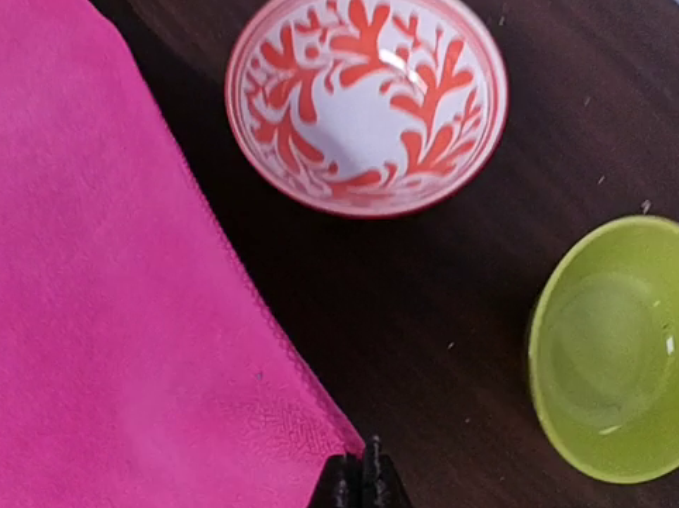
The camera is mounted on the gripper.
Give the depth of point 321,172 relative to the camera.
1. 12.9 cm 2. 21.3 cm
2.
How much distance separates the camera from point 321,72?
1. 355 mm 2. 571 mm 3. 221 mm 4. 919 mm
3.
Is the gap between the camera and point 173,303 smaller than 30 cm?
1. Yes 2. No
1.
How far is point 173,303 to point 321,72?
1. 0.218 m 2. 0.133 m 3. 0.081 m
2.
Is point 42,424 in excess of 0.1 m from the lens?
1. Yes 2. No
1.
